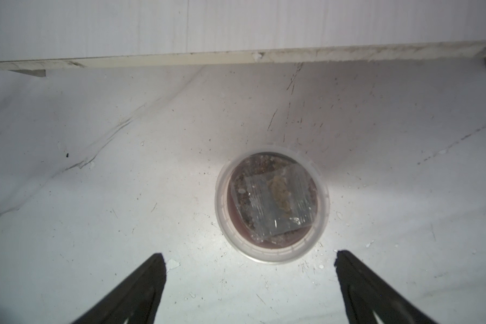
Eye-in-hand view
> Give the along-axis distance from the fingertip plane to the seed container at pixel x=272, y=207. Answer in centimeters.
2.6 cm
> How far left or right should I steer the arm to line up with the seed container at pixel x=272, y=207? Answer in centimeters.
1.3 cm right
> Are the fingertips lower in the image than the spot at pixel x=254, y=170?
Yes
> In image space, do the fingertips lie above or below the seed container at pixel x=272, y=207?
Below
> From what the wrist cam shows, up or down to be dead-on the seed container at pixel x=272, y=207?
Up
